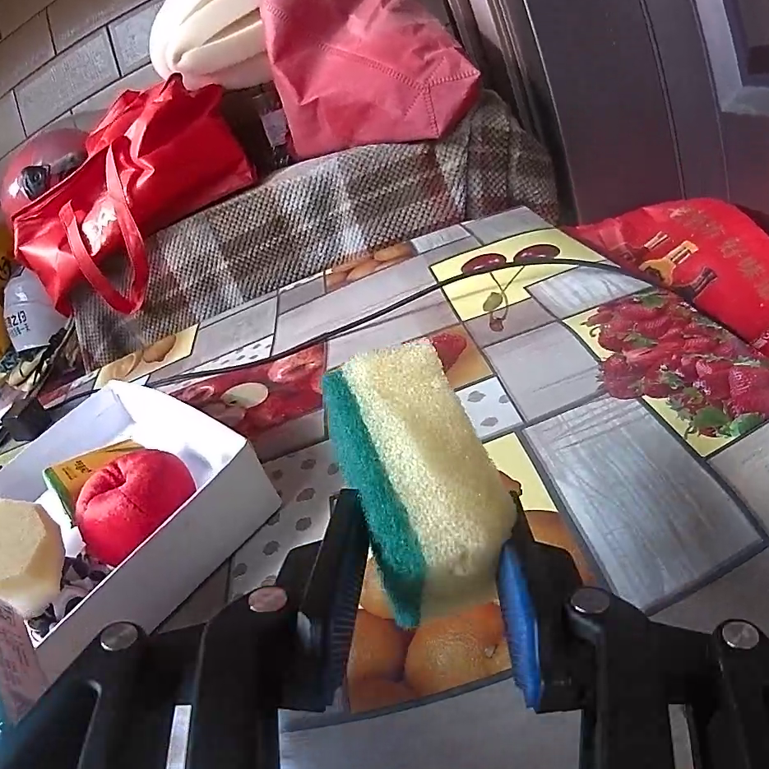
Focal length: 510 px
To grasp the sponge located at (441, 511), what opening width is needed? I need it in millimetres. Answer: 29 millimetres.
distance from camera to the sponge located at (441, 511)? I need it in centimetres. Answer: 9.7 centimetres.
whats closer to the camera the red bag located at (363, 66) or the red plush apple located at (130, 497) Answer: The red plush apple.
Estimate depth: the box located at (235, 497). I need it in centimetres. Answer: 22.4 centimetres.
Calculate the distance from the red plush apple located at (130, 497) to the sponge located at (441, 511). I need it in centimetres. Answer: 18.7 centimetres.
